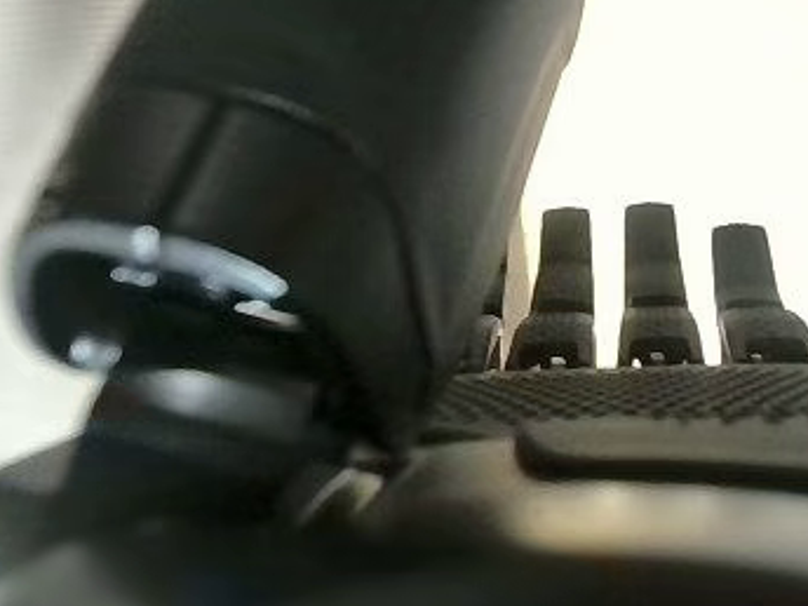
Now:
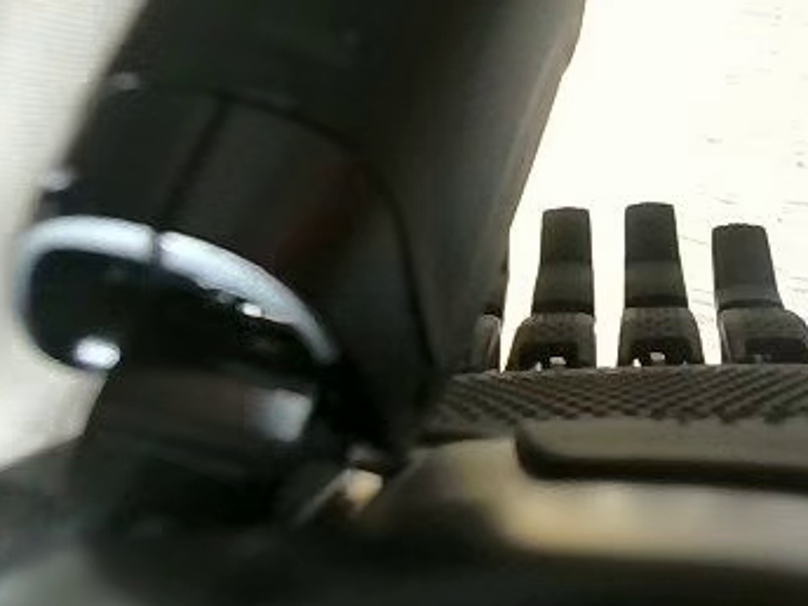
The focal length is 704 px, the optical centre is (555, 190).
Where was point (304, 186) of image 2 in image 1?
on the gripper
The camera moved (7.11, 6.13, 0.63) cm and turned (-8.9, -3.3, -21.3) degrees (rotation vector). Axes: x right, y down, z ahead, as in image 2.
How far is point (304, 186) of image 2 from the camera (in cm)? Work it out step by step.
In image 1: it moves with the camera, so can't triangulate
Estimated depth ≈ 5.1 cm
